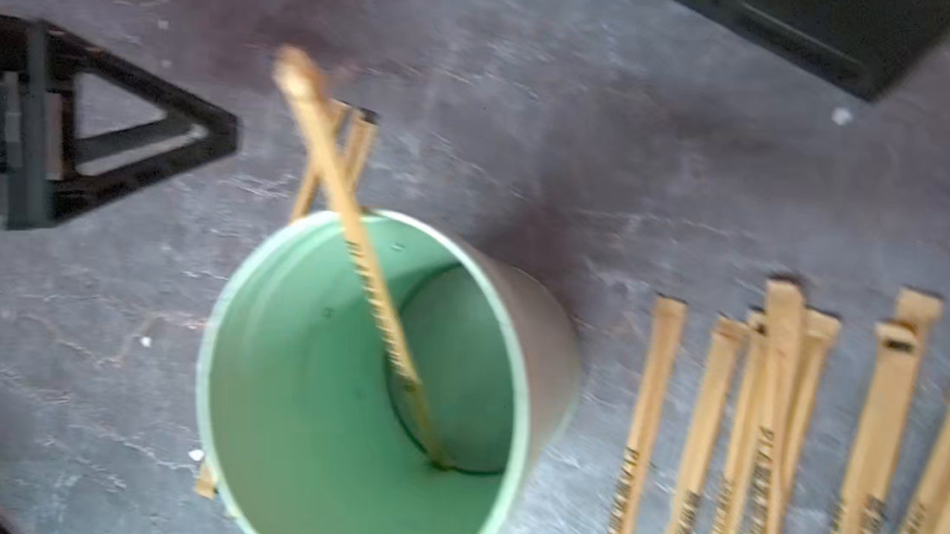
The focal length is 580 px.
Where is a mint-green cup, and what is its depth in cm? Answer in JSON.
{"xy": [315, 456], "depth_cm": 22.6}
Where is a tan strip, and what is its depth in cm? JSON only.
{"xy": [666, 308], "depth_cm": 29.2}
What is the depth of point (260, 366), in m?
0.209
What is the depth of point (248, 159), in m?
0.382
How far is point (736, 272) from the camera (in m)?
0.286
